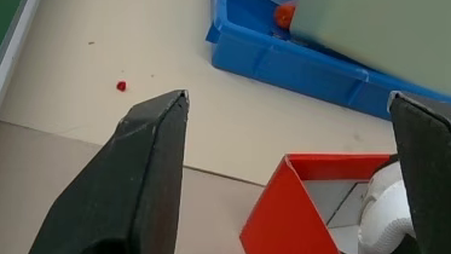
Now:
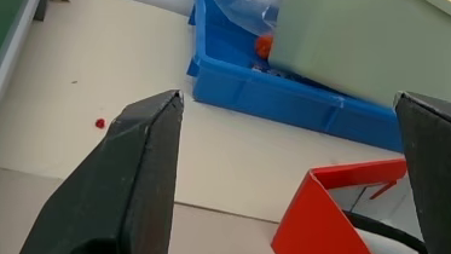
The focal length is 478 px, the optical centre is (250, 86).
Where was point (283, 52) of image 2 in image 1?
[305, 22]
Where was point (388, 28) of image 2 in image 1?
[417, 0]
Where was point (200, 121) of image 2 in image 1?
[218, 89]
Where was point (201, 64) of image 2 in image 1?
[222, 29]
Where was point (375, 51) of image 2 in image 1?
[402, 24]
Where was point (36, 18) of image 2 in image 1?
out of view
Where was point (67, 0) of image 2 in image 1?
out of view
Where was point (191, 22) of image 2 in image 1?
out of view
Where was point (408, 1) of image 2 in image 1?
out of view
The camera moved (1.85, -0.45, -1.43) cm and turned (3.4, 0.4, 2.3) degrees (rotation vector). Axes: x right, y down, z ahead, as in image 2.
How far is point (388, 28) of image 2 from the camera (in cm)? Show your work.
Match in image 1: (417, 0)
Lens distortion: small
Corrected for the turn = (417, 0) rotated by (-3.4, -0.4, -2.3) degrees = (409, 23)
Shift in x = 409 - 388 = 21 px
Pixels from centre = 409 - 250 = 159 px
Depth = (focal length * move right - pixels from centre * move ahead) / shift = (478 * 1.85 - 159 * (-1.43)) / 21 = (884.3 - (-227.37)) / 21 = 1111.67 / 21 = 52.9 cm
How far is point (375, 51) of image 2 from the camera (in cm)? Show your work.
Match in image 1: (402, 24)
Lens distortion: small
Corrected for the turn = (402, 24) rotated by (-3.4, -0.4, -2.3) degrees = (395, 47)
Shift in x = 395 - 375 = 20 px
Pixels from centre = 395 - 250 = 145 px
Depth = (focal length * move right - pixels from centre * move ahead) / shift = (478 * 1.85 - 145 * (-1.43)) / 20 = (884.3 - (-207.35)) / 20 = 1091.65 / 20 = 54.6 cm
